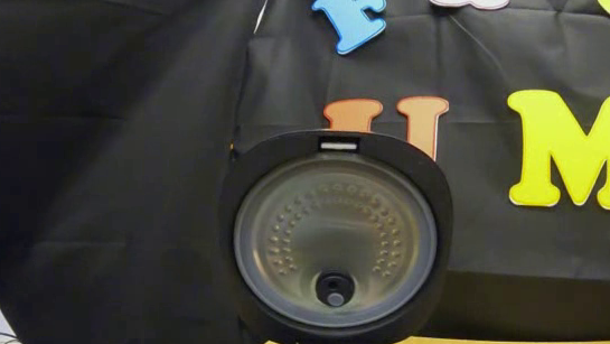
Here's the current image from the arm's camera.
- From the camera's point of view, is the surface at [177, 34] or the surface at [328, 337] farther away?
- the surface at [177, 34]
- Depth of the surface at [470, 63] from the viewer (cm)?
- 69.1 cm
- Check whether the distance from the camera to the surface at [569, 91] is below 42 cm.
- no
